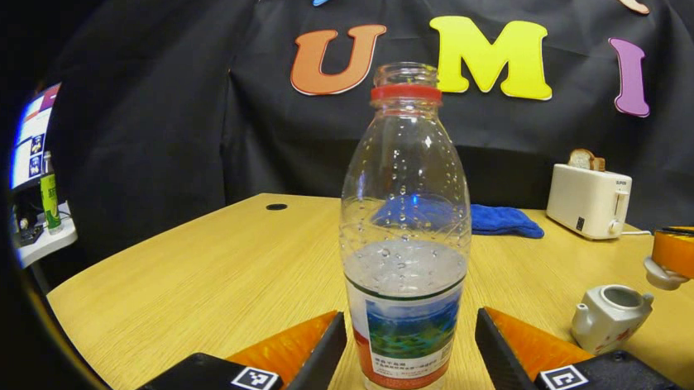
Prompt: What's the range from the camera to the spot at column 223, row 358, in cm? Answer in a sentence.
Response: Relative to the camera, the spot at column 223, row 358 sits at a depth of 16.4 centimetres.

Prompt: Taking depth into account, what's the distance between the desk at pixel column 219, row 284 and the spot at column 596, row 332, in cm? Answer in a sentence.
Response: The distance from the desk at pixel column 219, row 284 to the spot at column 596, row 332 is 39.1 centimetres.

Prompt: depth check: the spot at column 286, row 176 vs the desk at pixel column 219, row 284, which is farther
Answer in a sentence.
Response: From the camera's viewpoint, the farther of the spot at column 286, row 176 and the desk at pixel column 219, row 284 is the spot at column 286, row 176.

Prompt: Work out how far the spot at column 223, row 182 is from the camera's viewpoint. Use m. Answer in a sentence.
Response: The depth of the spot at column 223, row 182 is 0.863 metres.

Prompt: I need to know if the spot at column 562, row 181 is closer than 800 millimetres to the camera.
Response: Yes.

